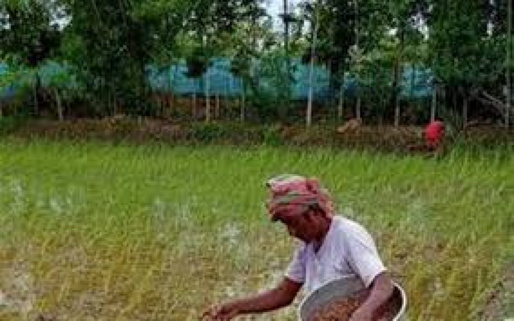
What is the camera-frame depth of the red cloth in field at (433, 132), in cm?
1393.8
